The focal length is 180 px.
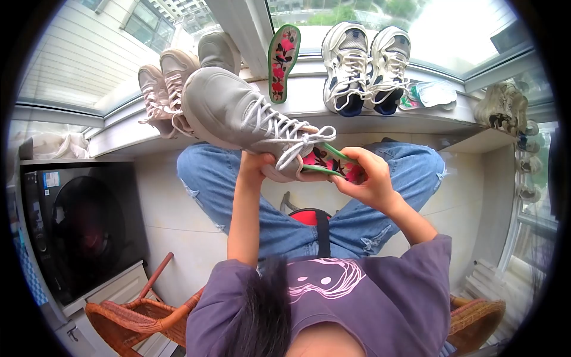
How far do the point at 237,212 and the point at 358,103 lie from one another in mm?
344

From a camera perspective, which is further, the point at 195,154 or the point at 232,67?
the point at 195,154

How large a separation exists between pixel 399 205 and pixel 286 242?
0.287 m

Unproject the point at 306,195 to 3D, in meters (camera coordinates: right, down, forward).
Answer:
(0.105, 0.097, 0.858)

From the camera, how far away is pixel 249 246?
34.0 centimetres

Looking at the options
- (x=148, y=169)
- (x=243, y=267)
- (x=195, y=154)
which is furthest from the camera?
(x=148, y=169)

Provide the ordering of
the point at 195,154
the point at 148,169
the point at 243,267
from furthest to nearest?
the point at 148,169
the point at 195,154
the point at 243,267

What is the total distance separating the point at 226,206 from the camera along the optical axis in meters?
0.400

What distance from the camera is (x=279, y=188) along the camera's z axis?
2.625 feet

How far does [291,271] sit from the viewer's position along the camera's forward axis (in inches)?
12.20

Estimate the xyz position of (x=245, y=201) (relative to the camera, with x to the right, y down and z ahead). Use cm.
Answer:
(-7.0, 4.8, 32.5)

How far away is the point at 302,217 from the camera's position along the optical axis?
23.20 inches

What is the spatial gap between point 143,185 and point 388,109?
1257 millimetres

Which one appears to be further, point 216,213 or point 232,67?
point 216,213

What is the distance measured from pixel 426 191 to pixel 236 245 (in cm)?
44.0

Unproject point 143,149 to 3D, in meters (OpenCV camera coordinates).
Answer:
(-0.873, -0.158, 0.878)

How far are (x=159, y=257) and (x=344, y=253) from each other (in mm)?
1120

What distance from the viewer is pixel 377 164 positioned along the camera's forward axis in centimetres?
21.4

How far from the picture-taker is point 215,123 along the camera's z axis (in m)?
0.191

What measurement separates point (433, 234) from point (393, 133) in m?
0.613

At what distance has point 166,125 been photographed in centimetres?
40.7

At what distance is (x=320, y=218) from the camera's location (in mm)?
491
